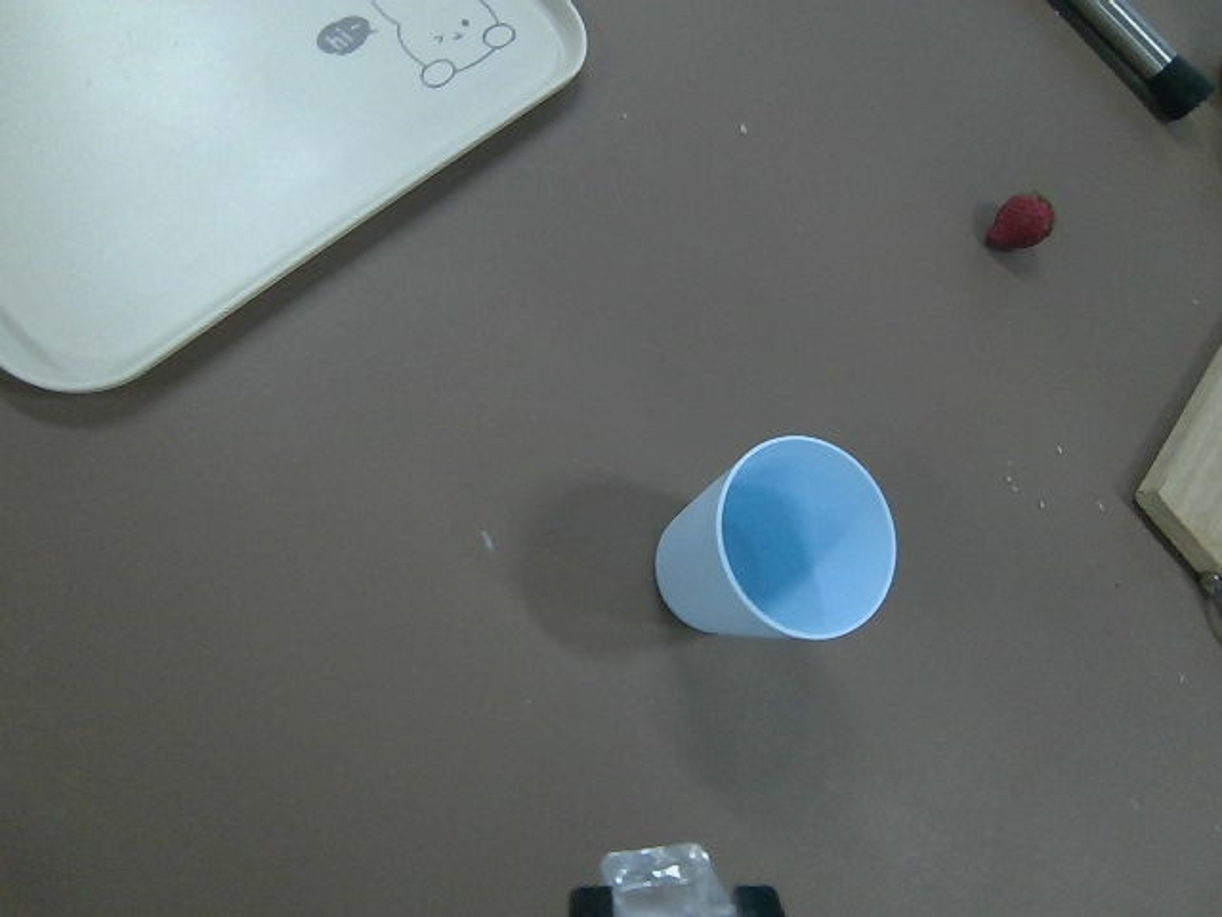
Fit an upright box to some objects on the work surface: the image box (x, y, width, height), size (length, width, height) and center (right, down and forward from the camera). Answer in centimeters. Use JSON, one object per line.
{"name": "light blue cup", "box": [655, 436, 240, 204], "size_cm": [7.8, 7.4, 8.7], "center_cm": [6.1, 3.8, 36.4]}

